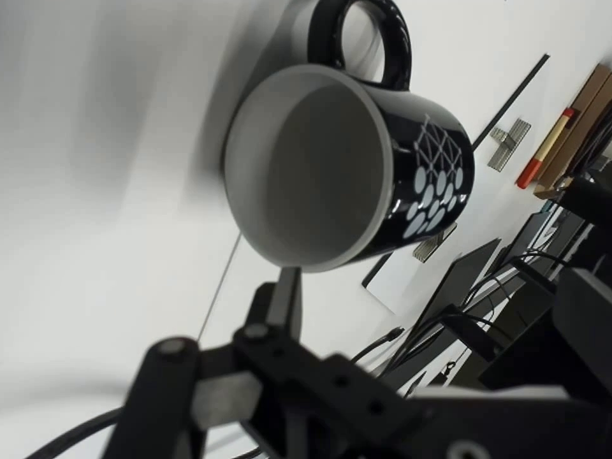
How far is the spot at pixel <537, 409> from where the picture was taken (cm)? 9.0 centimetres
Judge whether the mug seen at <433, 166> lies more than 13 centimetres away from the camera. Yes
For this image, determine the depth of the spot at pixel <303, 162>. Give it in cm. 23.8 centimetres
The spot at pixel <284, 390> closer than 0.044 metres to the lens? No
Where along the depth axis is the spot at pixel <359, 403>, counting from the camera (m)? 0.085 metres
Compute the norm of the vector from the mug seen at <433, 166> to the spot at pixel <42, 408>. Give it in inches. 8.4 inches
